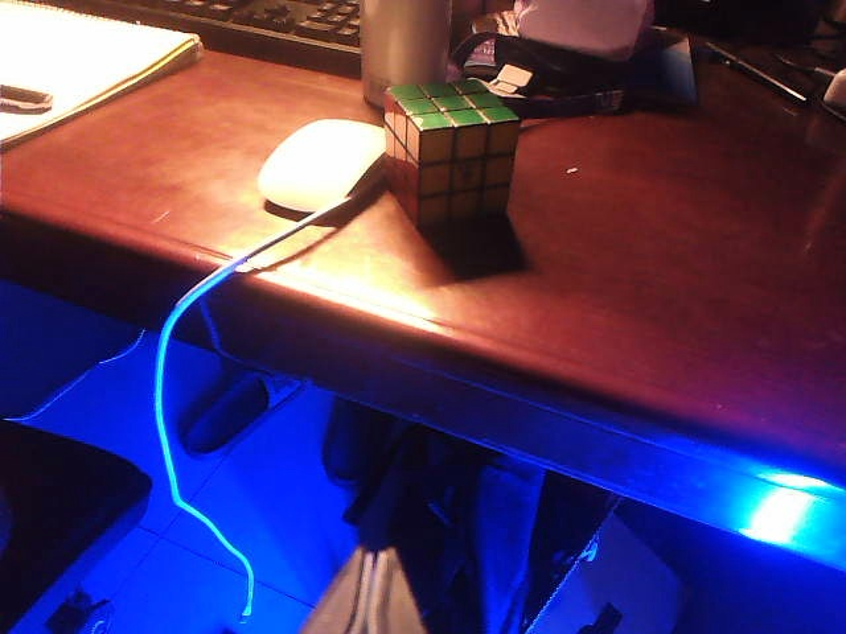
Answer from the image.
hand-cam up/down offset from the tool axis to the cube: up 14 mm
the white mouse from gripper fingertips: 293 mm
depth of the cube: 307 mm
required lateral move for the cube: right
